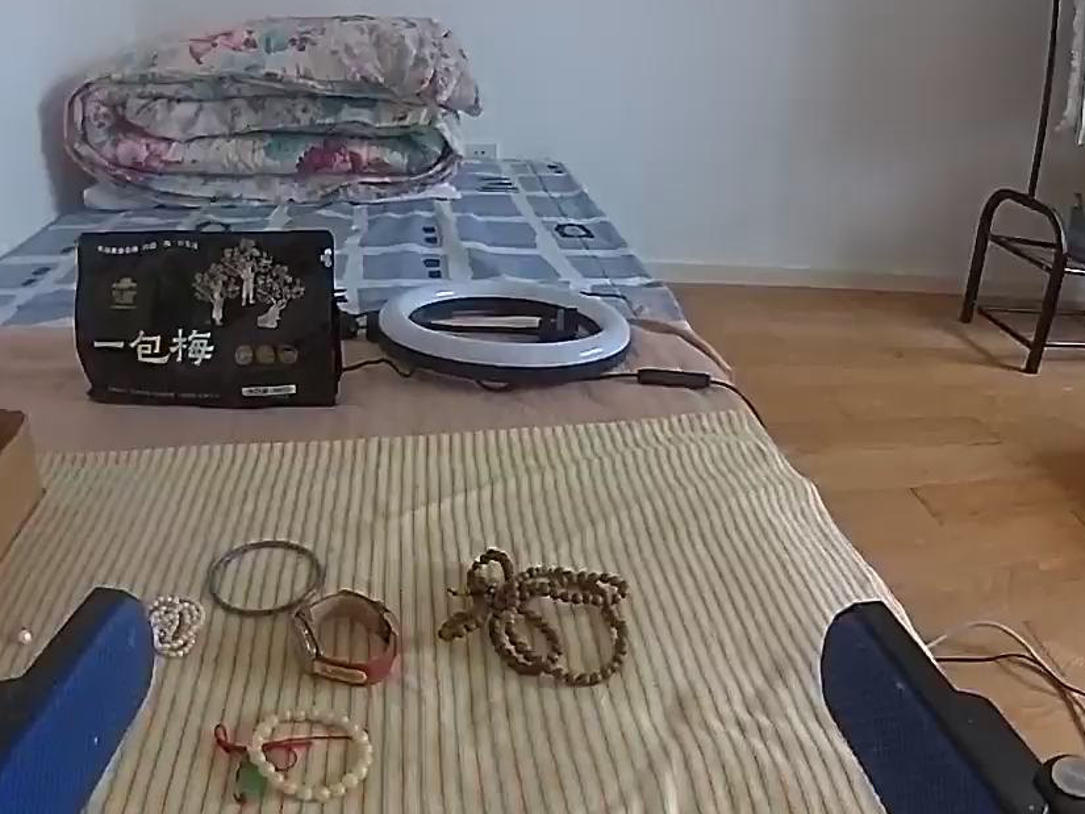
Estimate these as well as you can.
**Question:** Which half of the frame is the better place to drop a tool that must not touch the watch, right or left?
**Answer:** right

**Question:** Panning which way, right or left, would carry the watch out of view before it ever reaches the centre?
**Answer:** right

